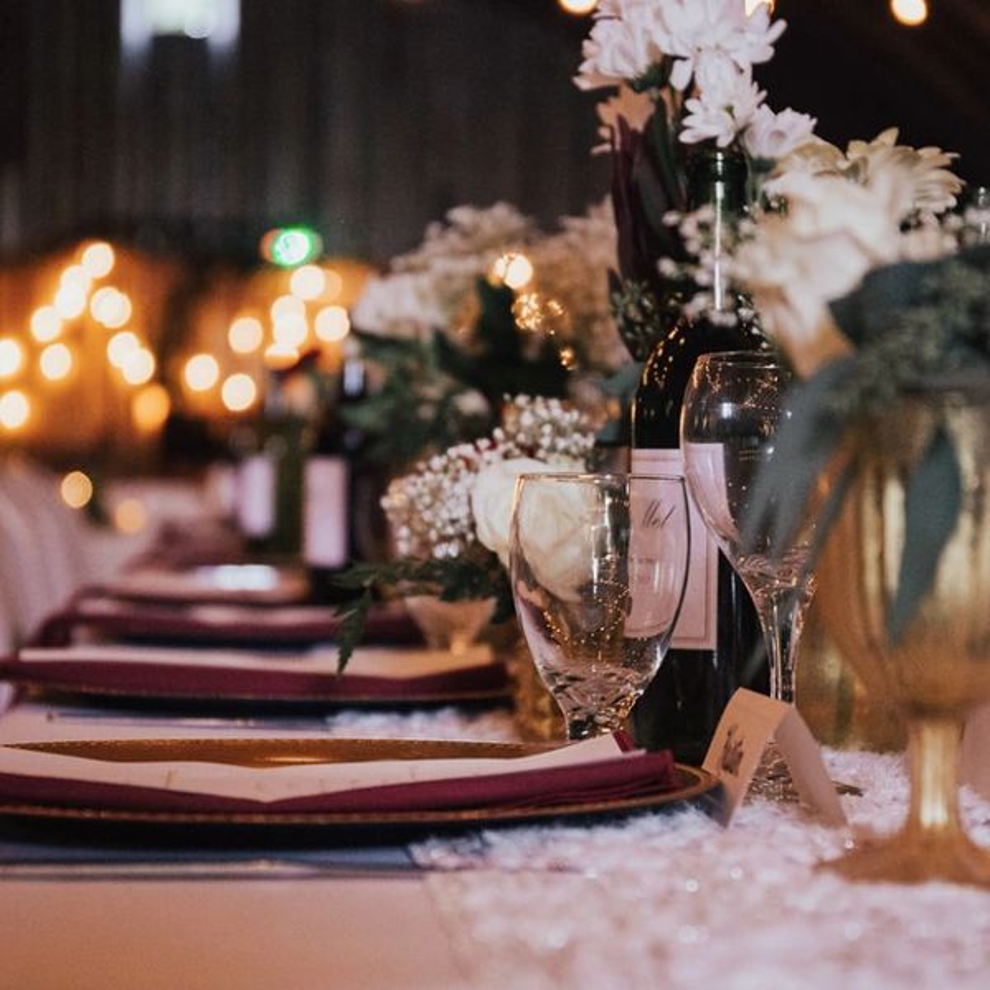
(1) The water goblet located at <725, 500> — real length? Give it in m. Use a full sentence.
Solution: Judging from the image, the water goblet located at <725, 500> is about 0.23 meters long.
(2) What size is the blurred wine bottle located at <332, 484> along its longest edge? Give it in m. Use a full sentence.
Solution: Judging from the image, the blurred wine bottle located at <332, 484> is about 0.24 meters long.
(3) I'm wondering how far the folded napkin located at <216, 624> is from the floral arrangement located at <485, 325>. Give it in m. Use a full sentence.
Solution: The distance from the floral arrangement located at <485, 325> to the folded napkin located at <216, 624> is 0.32 meters.
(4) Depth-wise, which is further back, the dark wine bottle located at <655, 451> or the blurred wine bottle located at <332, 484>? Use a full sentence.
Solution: For the dark wine bottle located at <655, 451> versus the blurred wine bottle located at <332, 484>, the deeper object is the blurred wine bottle.
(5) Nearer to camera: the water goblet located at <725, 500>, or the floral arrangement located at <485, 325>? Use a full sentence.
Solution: Comparing the water goblet located at <725, 500> and the floral arrangement located at <485, 325>, the smaller distance from the camera belongs to the water goblet.
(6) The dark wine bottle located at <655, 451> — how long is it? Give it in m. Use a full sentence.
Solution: End to end, the dark wine bottle located at <655, 451> spans about 0.33 meters.
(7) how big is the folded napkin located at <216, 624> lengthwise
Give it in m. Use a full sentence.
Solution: Based on the photo, the length of the folded napkin located at <216, 624> is estimated at 0.29 meters.
